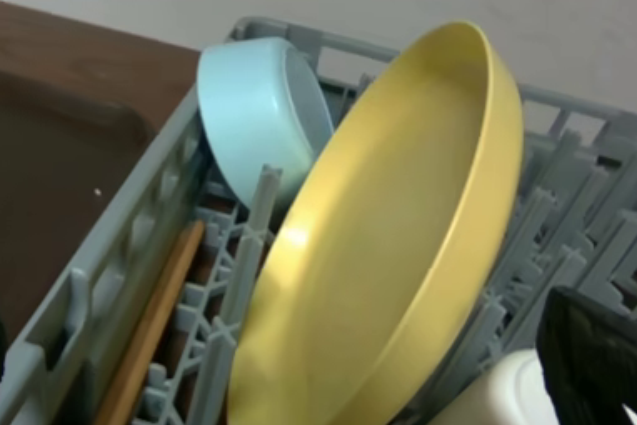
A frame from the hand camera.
### fingertips to the plate seen at (389, 239) under 78 millimeters? True or false?
false

